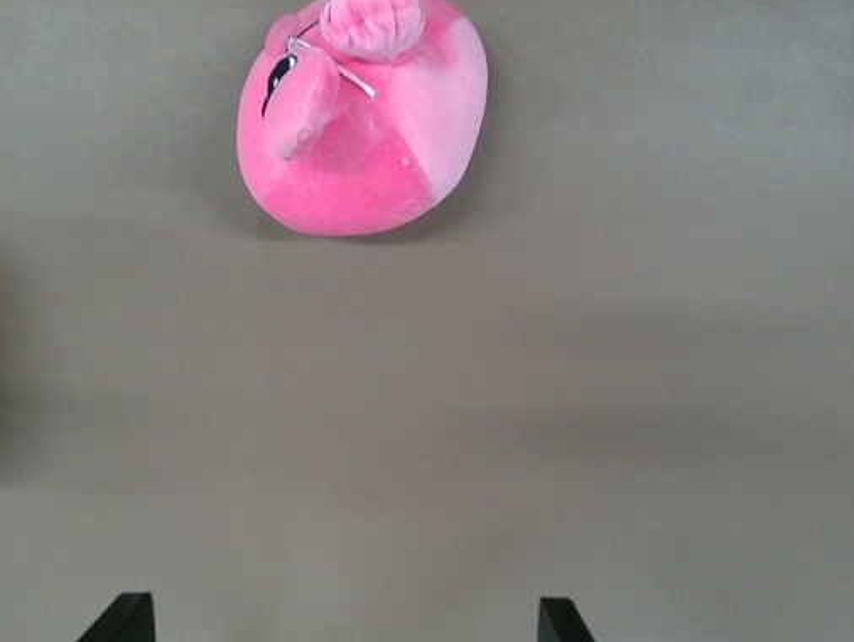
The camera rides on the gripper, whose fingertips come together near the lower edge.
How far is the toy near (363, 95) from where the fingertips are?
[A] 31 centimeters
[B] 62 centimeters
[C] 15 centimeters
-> A
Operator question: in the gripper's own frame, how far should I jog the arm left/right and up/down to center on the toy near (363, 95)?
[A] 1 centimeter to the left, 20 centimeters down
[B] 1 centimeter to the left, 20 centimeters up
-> B
